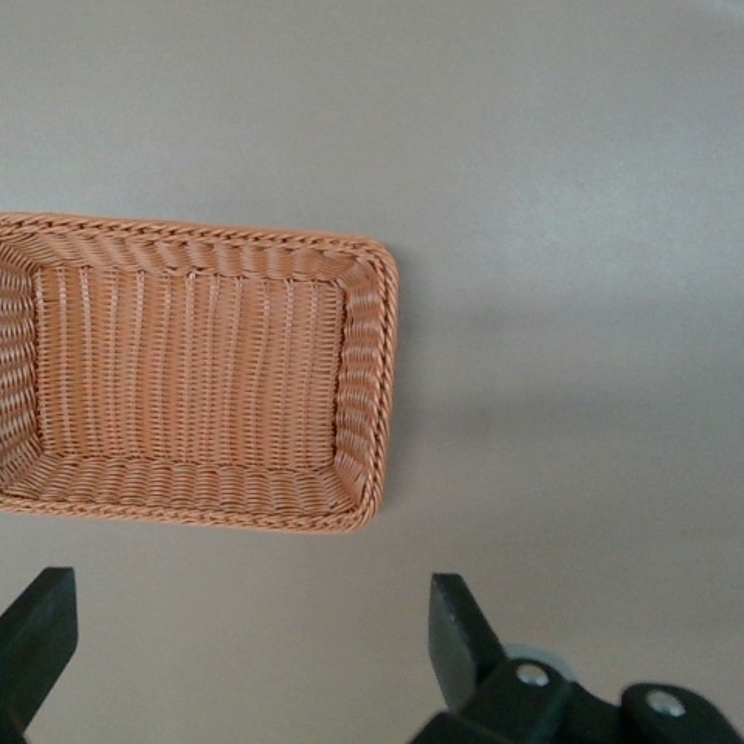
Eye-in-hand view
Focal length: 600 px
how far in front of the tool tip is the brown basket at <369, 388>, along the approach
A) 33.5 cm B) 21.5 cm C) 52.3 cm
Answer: A
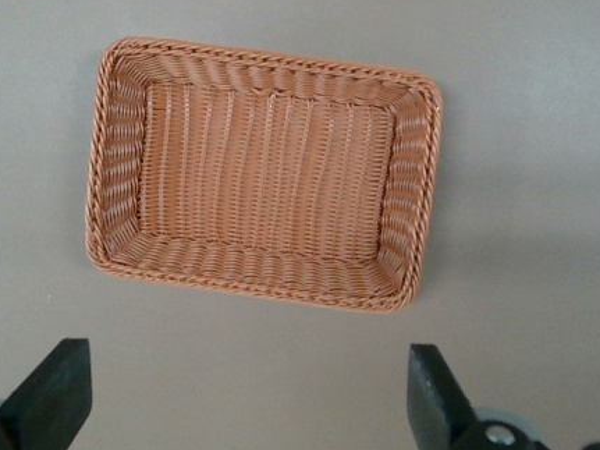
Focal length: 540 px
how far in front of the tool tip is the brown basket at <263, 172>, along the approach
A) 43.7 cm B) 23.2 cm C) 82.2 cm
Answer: A
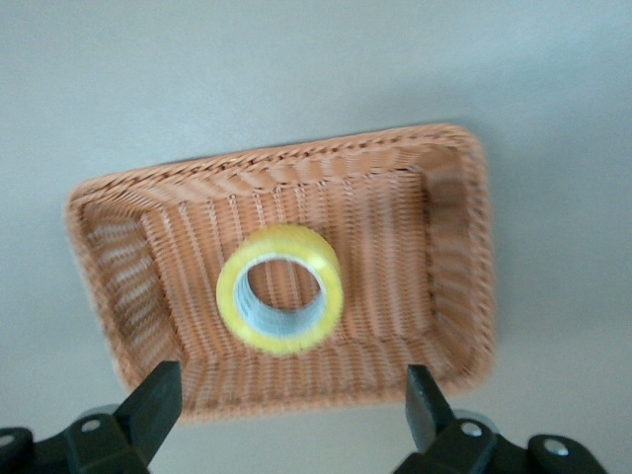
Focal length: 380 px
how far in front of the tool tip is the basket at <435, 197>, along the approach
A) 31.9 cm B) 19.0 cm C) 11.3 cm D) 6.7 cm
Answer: B
